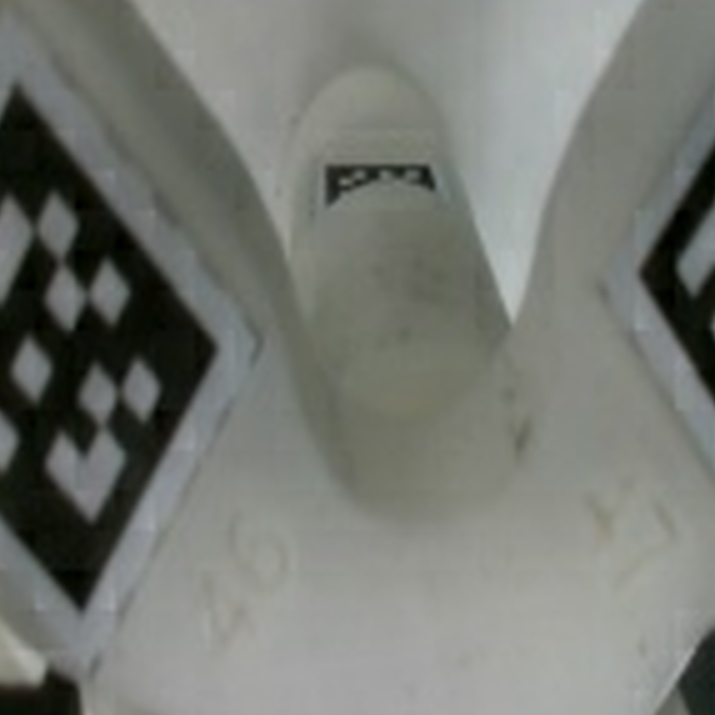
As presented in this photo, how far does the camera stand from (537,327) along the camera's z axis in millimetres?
72

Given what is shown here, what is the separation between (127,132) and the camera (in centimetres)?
6.4

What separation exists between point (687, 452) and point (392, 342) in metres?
0.03

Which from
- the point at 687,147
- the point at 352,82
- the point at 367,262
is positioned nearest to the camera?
the point at 687,147

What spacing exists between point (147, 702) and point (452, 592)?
1.18 inches

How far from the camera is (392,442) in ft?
0.26

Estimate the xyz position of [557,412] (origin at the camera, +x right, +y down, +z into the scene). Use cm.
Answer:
(1.8, 0.3, 7.2)

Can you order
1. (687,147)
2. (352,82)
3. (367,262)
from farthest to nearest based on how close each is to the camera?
(352,82) > (367,262) > (687,147)

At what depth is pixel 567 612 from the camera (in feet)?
0.24

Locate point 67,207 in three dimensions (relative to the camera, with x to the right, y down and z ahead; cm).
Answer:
(-2.4, -0.7, 6.5)

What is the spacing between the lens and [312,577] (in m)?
0.07

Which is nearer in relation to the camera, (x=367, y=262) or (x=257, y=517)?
(x=257, y=517)

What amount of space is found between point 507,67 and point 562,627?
4.66 inches

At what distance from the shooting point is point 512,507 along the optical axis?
0.241 ft

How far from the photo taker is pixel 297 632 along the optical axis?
77mm

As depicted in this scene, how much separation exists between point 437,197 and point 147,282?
74mm

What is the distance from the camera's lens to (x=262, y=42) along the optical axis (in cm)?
17.6

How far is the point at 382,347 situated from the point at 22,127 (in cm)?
4.4

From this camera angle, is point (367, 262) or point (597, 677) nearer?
point (597, 677)

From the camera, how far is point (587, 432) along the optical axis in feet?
0.24

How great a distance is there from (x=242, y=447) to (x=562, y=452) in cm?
2.9

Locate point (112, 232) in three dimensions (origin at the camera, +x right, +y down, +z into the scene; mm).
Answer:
(-20, -6, 65)

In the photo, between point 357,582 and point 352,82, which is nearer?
point 357,582
